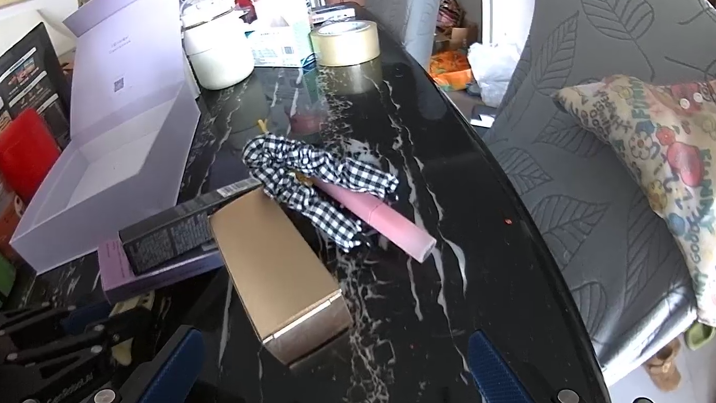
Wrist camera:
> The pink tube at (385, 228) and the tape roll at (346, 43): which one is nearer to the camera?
the pink tube
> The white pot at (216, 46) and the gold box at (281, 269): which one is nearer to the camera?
the gold box
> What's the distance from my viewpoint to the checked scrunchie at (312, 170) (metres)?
It's about 0.190 m away.
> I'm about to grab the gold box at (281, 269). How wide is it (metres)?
Roughly 0.044 m.
